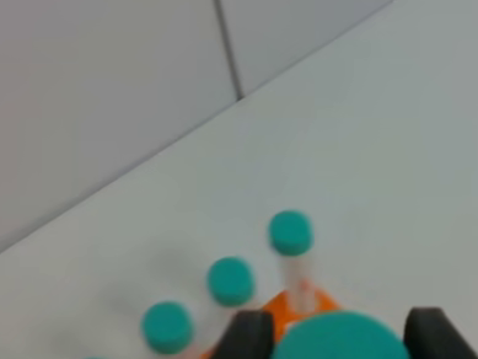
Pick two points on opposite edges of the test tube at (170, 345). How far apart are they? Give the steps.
Real span ≈ 1.9 cm
Edge pixels: (156, 353), (194, 335)
Span in pixels = √((194 − 156)² + (353 − 335)²) = 42 px
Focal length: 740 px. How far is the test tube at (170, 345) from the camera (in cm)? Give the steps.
Depth = focal length × real span / span in pixels = 740 × 1.9 / 42 = 33.5 cm
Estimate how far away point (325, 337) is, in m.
0.099
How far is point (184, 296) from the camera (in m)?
0.461
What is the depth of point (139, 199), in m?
0.516
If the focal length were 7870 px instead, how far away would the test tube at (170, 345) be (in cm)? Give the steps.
Depth = focal length × real span / span in pixels = 7870 × 1.9 / 42 = 356.0 cm
